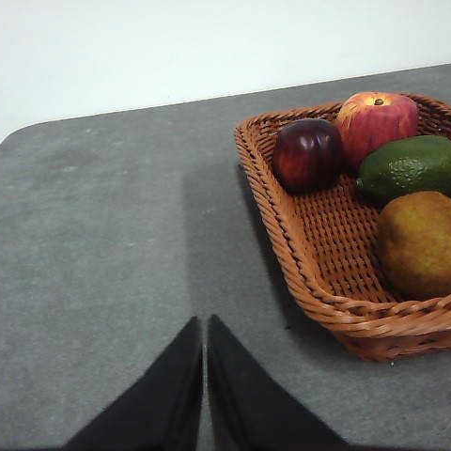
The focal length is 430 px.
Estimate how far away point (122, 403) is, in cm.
7.9
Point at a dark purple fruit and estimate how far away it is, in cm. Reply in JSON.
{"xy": [308, 155], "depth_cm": 35.5}
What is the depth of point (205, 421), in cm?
22.3
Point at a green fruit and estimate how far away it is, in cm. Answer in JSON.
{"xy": [413, 166], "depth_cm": 31.8}
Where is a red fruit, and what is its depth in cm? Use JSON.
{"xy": [377, 123], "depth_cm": 35.5}
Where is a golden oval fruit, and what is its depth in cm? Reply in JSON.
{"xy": [430, 244], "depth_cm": 24.0}
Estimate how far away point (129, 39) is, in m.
0.646
